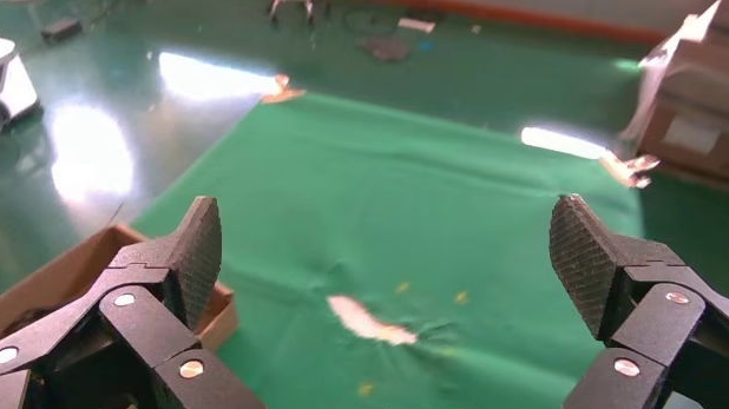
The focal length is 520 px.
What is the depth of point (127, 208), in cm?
179.8
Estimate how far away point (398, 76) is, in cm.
254.7
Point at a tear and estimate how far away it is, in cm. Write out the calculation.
Location: (352, 312)
Edge pixels: (328, 301), (402, 343)
Size in the image = sqrt((402 - 328)^2 + (343 - 301)^2) = 85 px
Physical size ≈ 8.9 cm
Distance = focal length * physical size / size in the image = 520 * 8.9 / 85 = 54.4 cm
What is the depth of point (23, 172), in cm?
193.8
